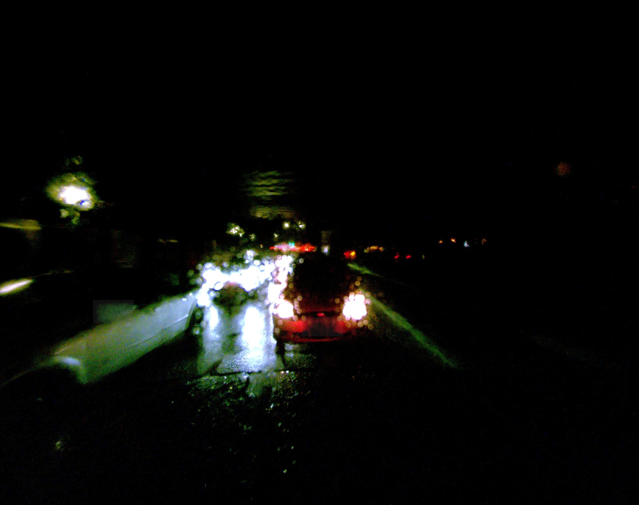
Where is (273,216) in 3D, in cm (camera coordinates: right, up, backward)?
(-438, 357, -2076)

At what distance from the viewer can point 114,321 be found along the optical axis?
2.49m

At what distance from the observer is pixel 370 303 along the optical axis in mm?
6856

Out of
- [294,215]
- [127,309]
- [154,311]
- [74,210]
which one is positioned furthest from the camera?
[294,215]

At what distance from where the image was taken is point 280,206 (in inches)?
644

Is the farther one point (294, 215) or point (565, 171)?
point (294, 215)

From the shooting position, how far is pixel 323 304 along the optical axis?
12.5 ft

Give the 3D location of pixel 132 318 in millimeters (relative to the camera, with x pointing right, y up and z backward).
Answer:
(-2396, -808, -2853)

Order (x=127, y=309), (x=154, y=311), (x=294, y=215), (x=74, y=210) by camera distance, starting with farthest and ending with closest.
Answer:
(x=294, y=215) > (x=74, y=210) > (x=154, y=311) > (x=127, y=309)

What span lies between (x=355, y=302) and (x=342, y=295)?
0.32 metres

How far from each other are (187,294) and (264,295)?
197 inches

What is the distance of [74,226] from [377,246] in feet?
228

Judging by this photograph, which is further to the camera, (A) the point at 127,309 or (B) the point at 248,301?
(B) the point at 248,301

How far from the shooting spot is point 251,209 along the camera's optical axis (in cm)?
1771

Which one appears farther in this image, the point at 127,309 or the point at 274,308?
the point at 274,308

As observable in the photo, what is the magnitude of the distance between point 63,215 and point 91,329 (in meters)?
3.98

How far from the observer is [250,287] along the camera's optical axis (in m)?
8.44

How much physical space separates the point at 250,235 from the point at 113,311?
74866 mm

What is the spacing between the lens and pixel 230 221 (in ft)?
77.7

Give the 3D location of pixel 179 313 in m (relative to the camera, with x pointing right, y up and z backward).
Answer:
(-2.41, -0.99, -3.82)

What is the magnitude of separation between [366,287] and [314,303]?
5895 millimetres

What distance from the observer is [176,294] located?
13.1 ft

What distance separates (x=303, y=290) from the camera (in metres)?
5.16
